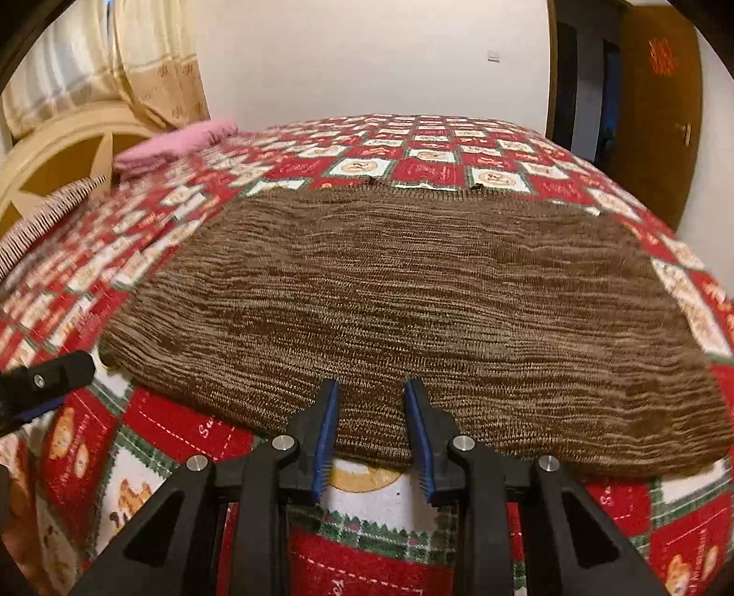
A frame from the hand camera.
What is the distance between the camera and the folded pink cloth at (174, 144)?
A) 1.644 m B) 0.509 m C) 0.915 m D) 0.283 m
C) 0.915 m
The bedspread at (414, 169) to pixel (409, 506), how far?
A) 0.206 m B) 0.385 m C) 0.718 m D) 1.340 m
B) 0.385 m
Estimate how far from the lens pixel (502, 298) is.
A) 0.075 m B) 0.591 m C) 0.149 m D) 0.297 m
C) 0.149 m
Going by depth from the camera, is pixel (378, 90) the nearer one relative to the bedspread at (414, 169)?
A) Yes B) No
B) No
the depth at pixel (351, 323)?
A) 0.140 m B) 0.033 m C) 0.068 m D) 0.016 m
A) 0.140 m
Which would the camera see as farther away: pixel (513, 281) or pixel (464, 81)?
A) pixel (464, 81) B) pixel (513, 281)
A) pixel (464, 81)
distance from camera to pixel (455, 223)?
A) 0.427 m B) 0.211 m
B) 0.211 m
